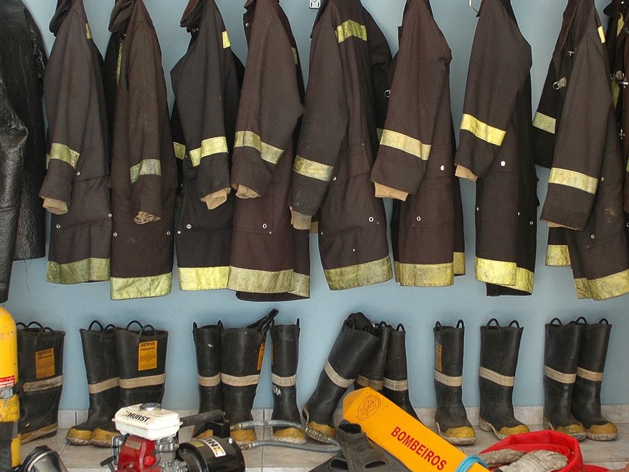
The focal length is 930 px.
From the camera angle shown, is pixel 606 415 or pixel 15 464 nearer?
pixel 15 464

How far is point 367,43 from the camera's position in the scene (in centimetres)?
392

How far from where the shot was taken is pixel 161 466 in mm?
3334

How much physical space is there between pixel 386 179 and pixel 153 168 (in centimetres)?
92

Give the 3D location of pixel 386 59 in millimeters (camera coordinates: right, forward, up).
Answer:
(310, 3972, 755)

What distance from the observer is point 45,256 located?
13.6 ft

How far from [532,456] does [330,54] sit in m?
1.72

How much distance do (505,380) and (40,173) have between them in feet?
7.20

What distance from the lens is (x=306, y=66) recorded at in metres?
4.13

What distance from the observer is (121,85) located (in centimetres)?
378

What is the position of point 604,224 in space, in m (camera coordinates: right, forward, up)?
(1.16, 3.69, 0.04)

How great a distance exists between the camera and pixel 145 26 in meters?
3.75

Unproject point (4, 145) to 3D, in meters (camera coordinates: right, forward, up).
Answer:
(-1.22, 3.73, 0.36)

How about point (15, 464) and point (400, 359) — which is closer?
point (15, 464)

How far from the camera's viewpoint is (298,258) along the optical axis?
3.95 metres

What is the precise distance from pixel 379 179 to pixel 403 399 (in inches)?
43.2

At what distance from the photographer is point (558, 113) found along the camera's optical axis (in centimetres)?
390

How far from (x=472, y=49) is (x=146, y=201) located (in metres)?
1.43

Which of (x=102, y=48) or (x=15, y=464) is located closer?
(x=15, y=464)

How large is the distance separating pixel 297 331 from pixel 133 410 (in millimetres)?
902

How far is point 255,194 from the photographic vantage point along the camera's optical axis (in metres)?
3.58
